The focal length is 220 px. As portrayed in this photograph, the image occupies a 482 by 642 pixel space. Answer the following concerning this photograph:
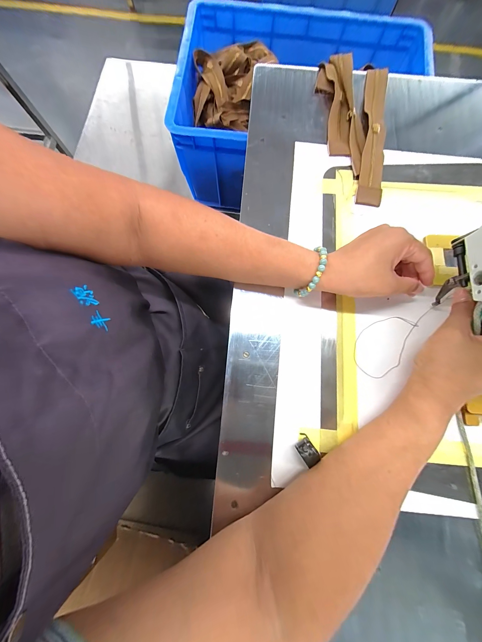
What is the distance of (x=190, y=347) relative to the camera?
0.338 m

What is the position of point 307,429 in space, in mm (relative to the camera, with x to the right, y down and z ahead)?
(77, 124, 256)

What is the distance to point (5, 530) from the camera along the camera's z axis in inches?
5.00

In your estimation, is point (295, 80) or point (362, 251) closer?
point (362, 251)

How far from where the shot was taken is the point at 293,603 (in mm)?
160

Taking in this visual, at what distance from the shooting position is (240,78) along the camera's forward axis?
47.9cm

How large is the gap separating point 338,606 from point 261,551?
6.1 centimetres

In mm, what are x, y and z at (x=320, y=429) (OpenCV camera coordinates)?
(91, 124, 254)

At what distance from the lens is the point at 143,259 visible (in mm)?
260

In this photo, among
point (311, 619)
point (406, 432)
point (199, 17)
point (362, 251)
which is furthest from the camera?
point (199, 17)

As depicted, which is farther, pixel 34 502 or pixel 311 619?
pixel 311 619

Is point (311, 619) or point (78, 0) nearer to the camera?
point (311, 619)

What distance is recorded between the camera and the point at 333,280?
0.765 feet

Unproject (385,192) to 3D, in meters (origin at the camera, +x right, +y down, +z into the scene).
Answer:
(0.203, -0.180, 0.312)

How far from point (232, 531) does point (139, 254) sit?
11.71 inches

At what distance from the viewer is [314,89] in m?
0.354

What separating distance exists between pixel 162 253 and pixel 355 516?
0.983 feet

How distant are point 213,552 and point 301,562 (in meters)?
0.075

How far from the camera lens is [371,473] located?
0.192 m

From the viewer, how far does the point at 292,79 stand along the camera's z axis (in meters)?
0.357

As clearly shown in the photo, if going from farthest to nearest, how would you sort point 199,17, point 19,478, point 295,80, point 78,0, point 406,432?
point 78,0, point 199,17, point 295,80, point 406,432, point 19,478

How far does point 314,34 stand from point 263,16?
0.395 ft

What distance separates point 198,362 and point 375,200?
1.150 feet
